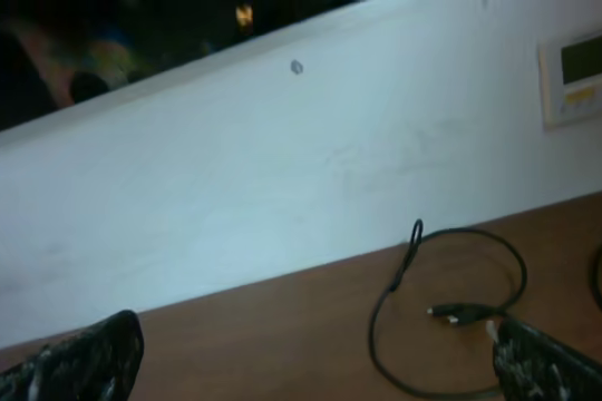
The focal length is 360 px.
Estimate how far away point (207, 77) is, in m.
0.548
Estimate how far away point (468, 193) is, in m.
0.607
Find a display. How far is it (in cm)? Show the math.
Pixel: (592, 61)
Endpoints: (586, 40), (597, 74)
Apparent span = sqrt((597 - 586)^2 + (74 - 40)^2) = 36 px
True span ≈ 5.2 cm
Distance = focal length * true span / apparent span = 360 * 5.2 / 36 = 52.0 cm
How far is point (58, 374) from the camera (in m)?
0.065
